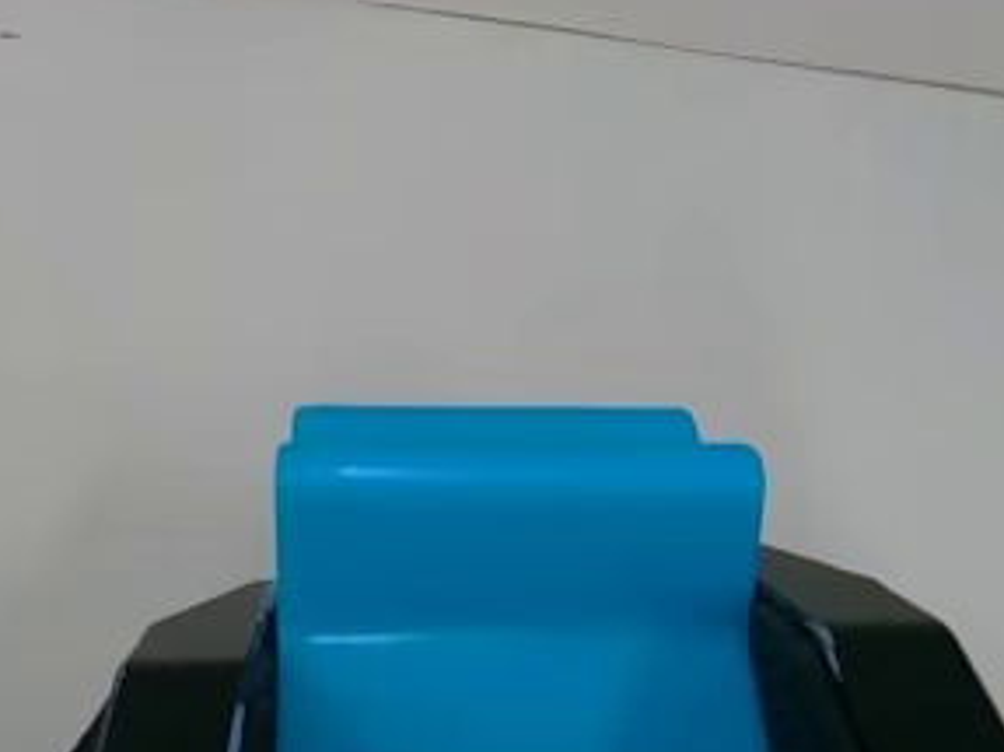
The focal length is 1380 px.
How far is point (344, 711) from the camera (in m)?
0.081
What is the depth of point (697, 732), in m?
0.079
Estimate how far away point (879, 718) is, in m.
0.069
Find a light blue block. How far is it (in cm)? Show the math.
Location: (522, 631)
Endpoints: (282, 646), (751, 637)
Apparent size = sqrt((751 - 282)**2 + (646 - 637)**2) = 469 px
Real size ~ 2.9 cm
Depth = focal length * real size / apparent size = 1380 * 2.9 / 469 = 8.5 cm
